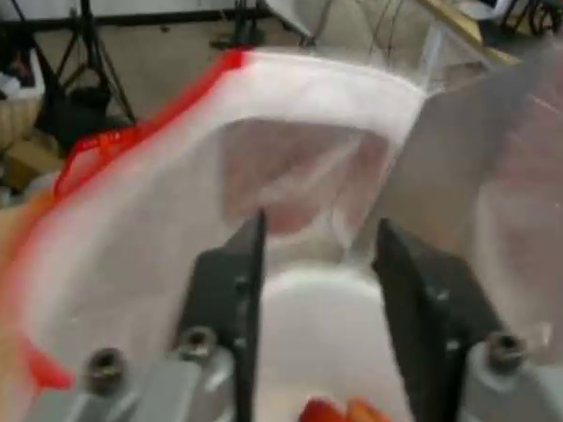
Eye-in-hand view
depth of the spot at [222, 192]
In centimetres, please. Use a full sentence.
Measured from the camera, the spot at [222, 192] is 26.9 cm away.
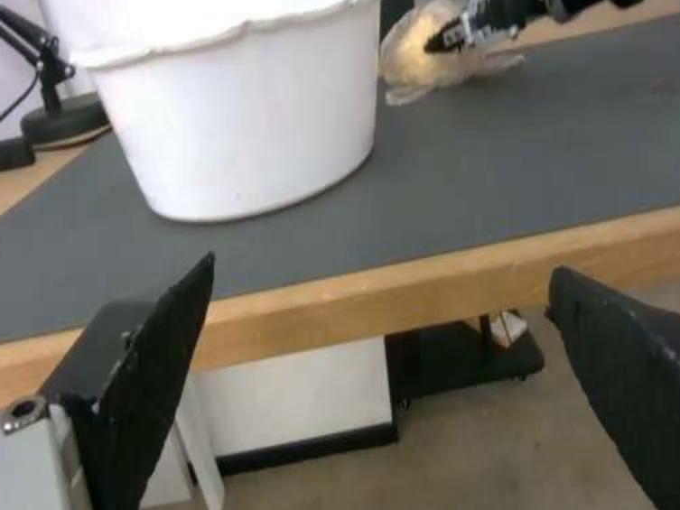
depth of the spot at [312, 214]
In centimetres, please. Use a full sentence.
Measured from the camera, the spot at [312, 214] is 29.2 cm away.
